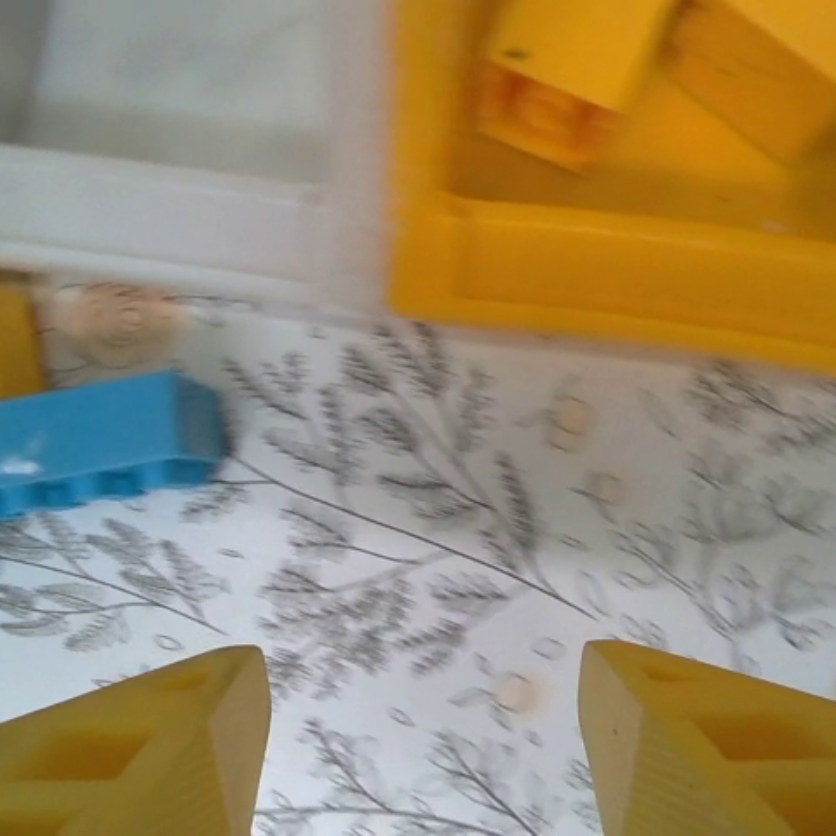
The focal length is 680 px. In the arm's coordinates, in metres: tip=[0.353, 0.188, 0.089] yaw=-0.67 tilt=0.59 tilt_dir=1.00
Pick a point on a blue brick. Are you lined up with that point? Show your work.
Blue brick: at (119, 439)
Spot straight below the gripper: (440, 606)
Error right in the image: about -0.067 m
Error up in the image: about 0.039 m
Image right, in the arm's axes = (cos(yaw), sin(yaw)) = (cos(-0.67), sin(-0.67)) = (0.784, -0.621)
Image up, in the arm's axes = (-sin(yaw), cos(yaw)) = (0.621, 0.784)
Move = error right * image right + error up * image up = -0.067 * (0.784, -0.621) + 0.039 * (0.621, 0.784) = (-0.028, 0.072) m
Goal = tip + move = (0.353, 0.188) + (-0.028, 0.072) = (0.325, 0.260) m
Length of the move = sqrt((-0.028)^2 + 0.072^2) = 0.077 m
Lined up (within 0.02 m)? 0.077 >= 0.02, so no
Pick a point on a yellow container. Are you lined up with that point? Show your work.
Yellow container: at (822, 262)
Spot straight below the gripper: (440, 606)
Error right in the image: about 0.075 m
Error up in the image: about 0.068 m
Image right, in the arm's axes = (cos(yaw), sin(yaw)) = (cos(-0.67), sin(-0.67)) = (0.784, -0.621)
Image up, in the arm's axes = (-sin(yaw), cos(yaw)) = (0.621, 0.784)
Move = error right * image right + error up * image up = 0.075 * (0.784, -0.621) + 0.068 * (0.621, 0.784) = (0.101, 0.007) m
Goal = tip + move = (0.353, 0.188) + (0.101, 0.007) = (0.454, 0.195) m
Length of the move = sqrt(0.101^2 + 0.007^2) = 0.101 m
Lined up (within 0.02 m)? 0.101 >= 0.02, so no
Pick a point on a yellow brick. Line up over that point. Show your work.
Yellow brick: at (781, 65)
Spot straight below the gripper: (440, 606)
Error right in the image: about 0.078 m
Error up in the image: about 0.119 m
Image right, in the arm's axes = (cos(yaw), sin(yaw)) = (cos(-0.67), sin(-0.67)) = (0.784, -0.621)
Image up, in the arm's axes = (-sin(yaw), cos(yaw)) = (0.621, 0.784)
Move = error right * image right + error up * image up = 0.078 * (0.784, -0.621) + 0.119 * (0.621, 0.784) = (0.135, 0.045) m
Goal = tip + move = (0.353, 0.188) + (0.135, 0.045) = (0.488, 0.233) m
Length of the move = sqrt(0.135^2 + 0.045^2) = 0.142 m
Lined up already (within 0.02 m)? 0.142 >= 0.02, so no
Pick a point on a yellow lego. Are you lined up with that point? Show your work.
Yellow lego: at (568, 61)
Spot straight below the gripper: (440, 606)
Error right in the image: about 0.031 m
Error up in the image: about 0.117 m
Image right, in the arm's axes = (cos(yaw), sin(yaw)) = (cos(-0.67), sin(-0.67)) = (0.784, -0.621)
Image up, in the arm's axes = (-sin(yaw), cos(yaw)) = (0.621, 0.784)
Move = error right * image right + error up * image up = 0.031 * (0.784, -0.621) + 0.117 * (0.621, 0.784) = (0.097, 0.072) m
Goal = tip + move = (0.353, 0.188) + (0.097, 0.072) = (0.450, 0.260) m
Length of the move = sqrt(0.097^2 + 0.072^2) = 0.121 m
Lined up (within 0.02 m)? 0.121 >= 0.02, so no
